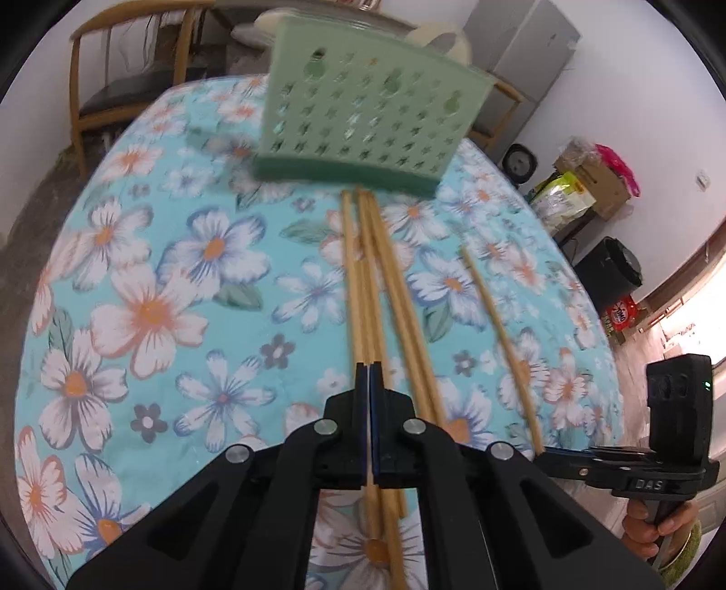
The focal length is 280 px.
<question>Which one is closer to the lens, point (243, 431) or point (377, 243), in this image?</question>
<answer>Point (243, 431).</answer>
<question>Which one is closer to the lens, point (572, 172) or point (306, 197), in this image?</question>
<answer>Point (306, 197).</answer>
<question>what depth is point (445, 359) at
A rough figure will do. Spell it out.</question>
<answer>Seventeen centimetres.</answer>
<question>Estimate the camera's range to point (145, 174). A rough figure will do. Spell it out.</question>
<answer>Fifteen centimetres.</answer>
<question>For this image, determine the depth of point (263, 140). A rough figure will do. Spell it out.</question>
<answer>Eighteen centimetres.</answer>
